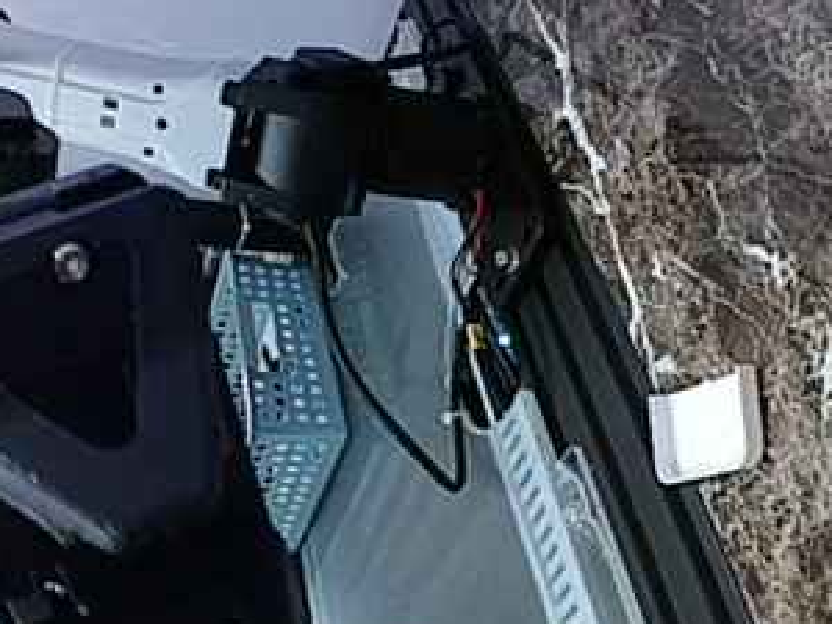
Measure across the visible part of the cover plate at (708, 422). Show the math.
True span ≈ 3.5 cm
Edge pixels: (699, 385), (715, 478)
Span in pixels = √((715 − 699)² + (478 − 385)²) = 94 px
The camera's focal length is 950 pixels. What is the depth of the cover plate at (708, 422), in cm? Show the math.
Depth = focal length × true span ÷ span in pixels = 950 × 3.5 ÷ 94 = 35.4 cm
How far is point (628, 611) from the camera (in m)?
0.369
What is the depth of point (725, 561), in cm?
32.6
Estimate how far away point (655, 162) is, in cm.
39.3
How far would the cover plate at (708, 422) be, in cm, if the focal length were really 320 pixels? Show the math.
Depth = focal length × true span ÷ span in pixels = 320 × 3.5 ÷ 94 = 11.9 cm
